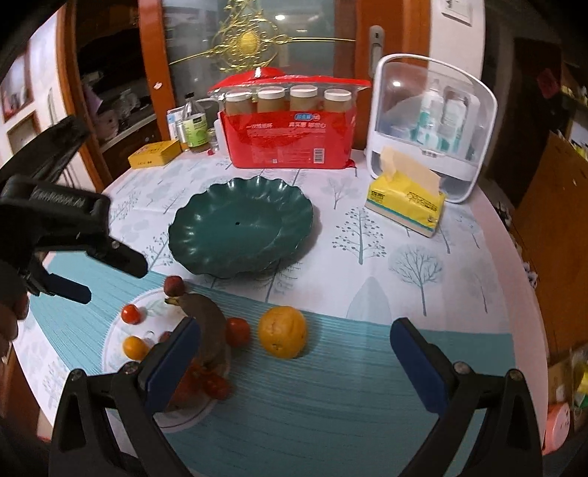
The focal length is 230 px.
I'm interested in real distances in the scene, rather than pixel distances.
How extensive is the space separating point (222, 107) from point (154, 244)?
1.032ft

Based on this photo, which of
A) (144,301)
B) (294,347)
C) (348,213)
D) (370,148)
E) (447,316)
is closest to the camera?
(294,347)

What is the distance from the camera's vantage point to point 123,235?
0.38m

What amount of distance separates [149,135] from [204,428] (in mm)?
1856

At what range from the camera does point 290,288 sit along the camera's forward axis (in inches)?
11.42

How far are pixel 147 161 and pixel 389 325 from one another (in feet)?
2.55

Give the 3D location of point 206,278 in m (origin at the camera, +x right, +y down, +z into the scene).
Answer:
(-0.125, 0.055, 0.305)

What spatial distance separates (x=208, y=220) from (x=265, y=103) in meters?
0.26

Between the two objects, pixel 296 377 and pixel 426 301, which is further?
pixel 426 301

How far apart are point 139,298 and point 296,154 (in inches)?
16.48

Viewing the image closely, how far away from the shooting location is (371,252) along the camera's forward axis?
1.078 feet

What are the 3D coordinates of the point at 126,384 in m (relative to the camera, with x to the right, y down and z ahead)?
(-0.062, 0.052, 0.053)

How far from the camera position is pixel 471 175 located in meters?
0.35

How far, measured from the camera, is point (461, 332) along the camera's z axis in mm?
223

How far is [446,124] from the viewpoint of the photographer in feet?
1.12

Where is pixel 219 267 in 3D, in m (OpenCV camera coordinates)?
(-0.104, 0.039, 0.304)

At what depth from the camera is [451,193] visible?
41.1 centimetres

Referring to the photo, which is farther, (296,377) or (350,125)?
(350,125)

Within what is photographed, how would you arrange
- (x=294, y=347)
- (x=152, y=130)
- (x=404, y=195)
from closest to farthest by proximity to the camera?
(x=294, y=347) → (x=404, y=195) → (x=152, y=130)

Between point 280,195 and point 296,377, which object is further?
point 280,195

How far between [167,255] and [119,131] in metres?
1.48

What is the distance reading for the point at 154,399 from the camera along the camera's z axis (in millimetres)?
57

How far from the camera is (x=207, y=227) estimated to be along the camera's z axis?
0.37 m
